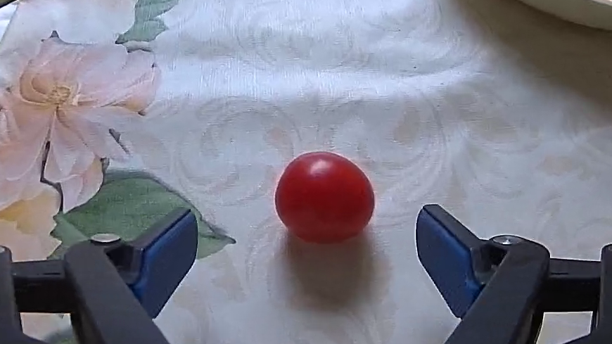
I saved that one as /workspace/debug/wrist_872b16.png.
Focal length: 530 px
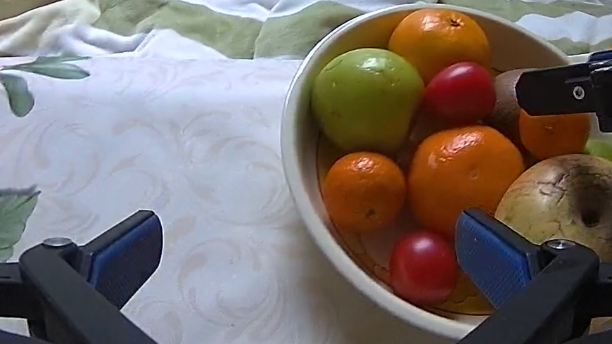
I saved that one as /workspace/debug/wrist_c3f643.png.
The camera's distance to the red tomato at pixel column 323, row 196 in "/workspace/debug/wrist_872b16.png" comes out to 16.3 centimetres.
